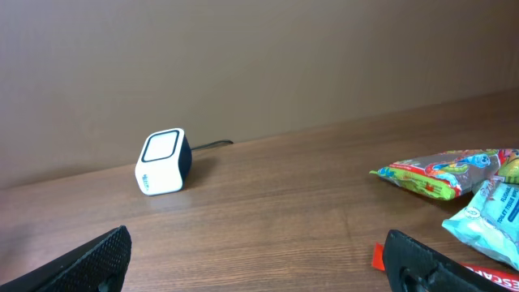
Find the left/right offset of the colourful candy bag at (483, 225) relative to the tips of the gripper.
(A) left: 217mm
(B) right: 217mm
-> (B) right: 217mm
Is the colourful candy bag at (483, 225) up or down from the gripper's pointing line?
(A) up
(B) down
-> (B) down
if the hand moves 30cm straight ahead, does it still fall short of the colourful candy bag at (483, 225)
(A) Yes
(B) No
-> (B) No
